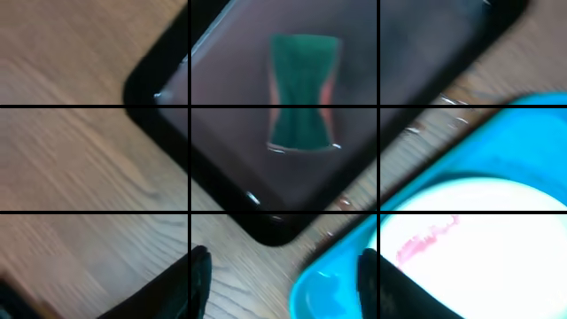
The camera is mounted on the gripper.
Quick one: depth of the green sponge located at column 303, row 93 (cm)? The camera is 22.7 centimeters from the green sponge located at column 303, row 93.
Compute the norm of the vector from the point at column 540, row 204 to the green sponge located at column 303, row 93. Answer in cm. They're about 20.7 centimeters apart.
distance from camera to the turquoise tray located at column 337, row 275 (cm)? About 26.8 centimeters.
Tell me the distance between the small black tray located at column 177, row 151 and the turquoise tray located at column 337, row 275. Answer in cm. Roughly 18.3 centimeters.
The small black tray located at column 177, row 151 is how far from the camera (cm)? Looks like 24.4 centimeters.
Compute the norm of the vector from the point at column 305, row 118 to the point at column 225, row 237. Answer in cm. My estimate is 14.0 centimeters.
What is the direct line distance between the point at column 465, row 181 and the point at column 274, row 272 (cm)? Roughly 18.6 centimeters.
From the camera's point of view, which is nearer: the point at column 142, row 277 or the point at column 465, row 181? Should be the point at column 465, row 181.
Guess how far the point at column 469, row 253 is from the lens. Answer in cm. The camera is 24.9 centimeters from the point at column 469, row 253.
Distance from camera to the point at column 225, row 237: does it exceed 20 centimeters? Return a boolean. true
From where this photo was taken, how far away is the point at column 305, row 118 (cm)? Around 22.9 centimeters.
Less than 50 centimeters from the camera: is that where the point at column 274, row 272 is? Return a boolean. true
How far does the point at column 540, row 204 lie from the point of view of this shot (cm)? The point at column 540, row 204 sits about 22.4 centimeters away.
